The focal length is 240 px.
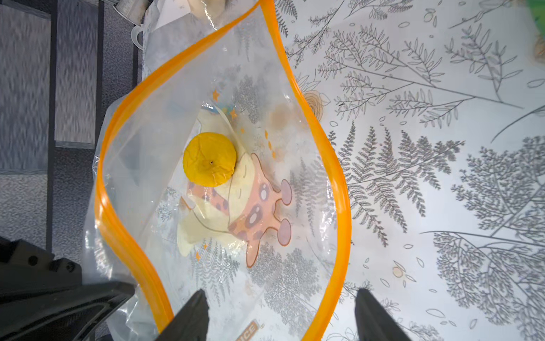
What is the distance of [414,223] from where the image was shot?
174 millimetres

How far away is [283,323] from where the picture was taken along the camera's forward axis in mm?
270

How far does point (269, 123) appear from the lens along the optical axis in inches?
11.34

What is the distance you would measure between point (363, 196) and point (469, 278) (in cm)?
8.4

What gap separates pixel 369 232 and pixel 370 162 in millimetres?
56

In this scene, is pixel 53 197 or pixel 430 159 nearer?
pixel 430 159

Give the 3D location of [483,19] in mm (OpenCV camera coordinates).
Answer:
(134, -90, 146)

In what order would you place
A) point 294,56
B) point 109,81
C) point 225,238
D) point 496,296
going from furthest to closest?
point 109,81 > point 225,238 > point 294,56 > point 496,296

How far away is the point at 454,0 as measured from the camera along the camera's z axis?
157 mm

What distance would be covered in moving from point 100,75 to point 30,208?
1.160ft

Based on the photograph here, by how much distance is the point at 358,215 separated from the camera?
20.6 centimetres

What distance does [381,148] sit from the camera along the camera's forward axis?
19.2 cm

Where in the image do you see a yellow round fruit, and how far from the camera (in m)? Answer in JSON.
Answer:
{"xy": [208, 159], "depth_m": 0.306}

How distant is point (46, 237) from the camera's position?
0.605 metres

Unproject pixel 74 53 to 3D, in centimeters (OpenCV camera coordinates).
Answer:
(-51.2, -28.2, 62.2)

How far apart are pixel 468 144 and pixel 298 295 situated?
7.90 inches

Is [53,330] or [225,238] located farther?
[225,238]

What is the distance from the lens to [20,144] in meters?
0.567
